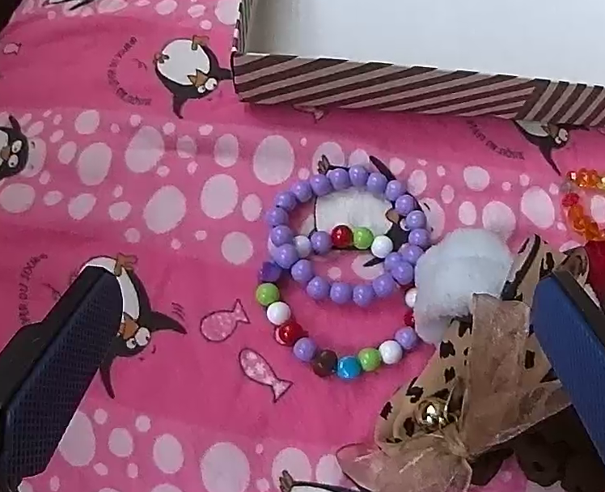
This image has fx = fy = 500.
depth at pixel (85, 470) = 17.7cm
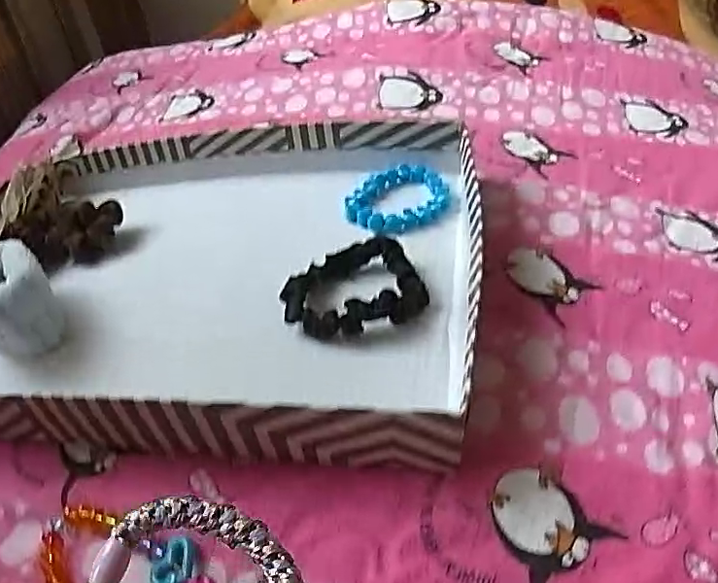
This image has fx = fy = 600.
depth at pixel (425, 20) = 53.3cm
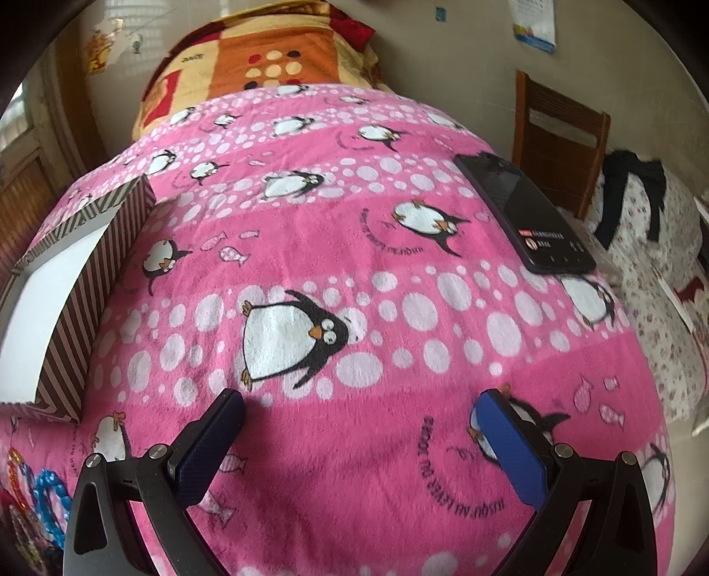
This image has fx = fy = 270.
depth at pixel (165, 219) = 19.1cm
